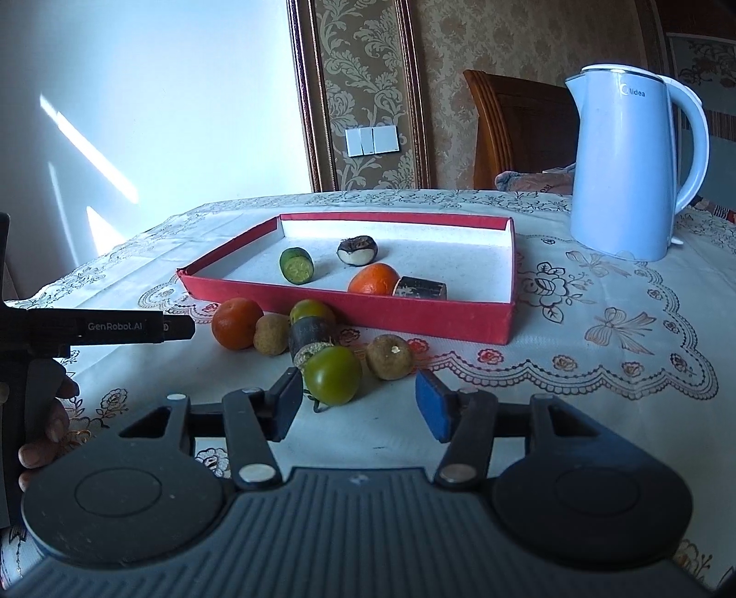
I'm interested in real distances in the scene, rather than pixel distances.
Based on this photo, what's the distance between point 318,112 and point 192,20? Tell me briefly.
The 3D distance between point 318,112 and point 192,20 comes to 552 millimetres.
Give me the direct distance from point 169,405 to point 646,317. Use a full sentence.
The direct distance between point 169,405 and point 646,317 works out to 324 millimetres.
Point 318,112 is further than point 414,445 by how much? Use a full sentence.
Point 318,112 is more remote from the camera than point 414,445 by 773 millimetres.
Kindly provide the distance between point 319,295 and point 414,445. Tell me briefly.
From point 319,295 to point 414,445 it is 139 millimetres.
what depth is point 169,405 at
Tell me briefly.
Point 169,405 has a depth from the camera of 75 millimetres.
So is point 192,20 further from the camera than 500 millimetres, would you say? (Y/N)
Y.
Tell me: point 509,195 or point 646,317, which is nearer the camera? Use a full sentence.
Between point 509,195 and point 646,317, the lens is nearest to point 646,317.
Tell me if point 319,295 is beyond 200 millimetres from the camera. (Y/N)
Y.
